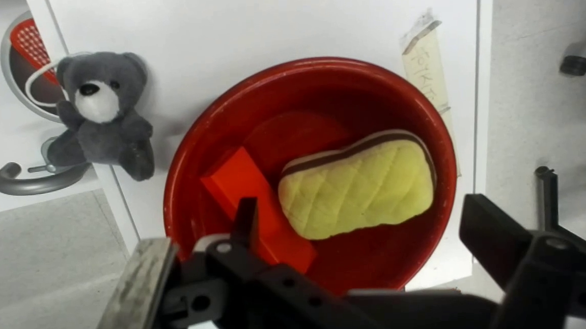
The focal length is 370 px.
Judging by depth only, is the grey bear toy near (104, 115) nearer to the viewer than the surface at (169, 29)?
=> Yes
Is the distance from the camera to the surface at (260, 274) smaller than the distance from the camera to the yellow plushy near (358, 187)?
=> Yes
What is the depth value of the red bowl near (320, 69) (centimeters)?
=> The camera is 17.6 cm from the red bowl near (320, 69).
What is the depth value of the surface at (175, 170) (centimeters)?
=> Its depth is about 17.9 cm.
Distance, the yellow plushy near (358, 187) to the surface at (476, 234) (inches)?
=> Roughly 2.5 in.
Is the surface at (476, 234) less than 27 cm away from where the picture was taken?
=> Yes
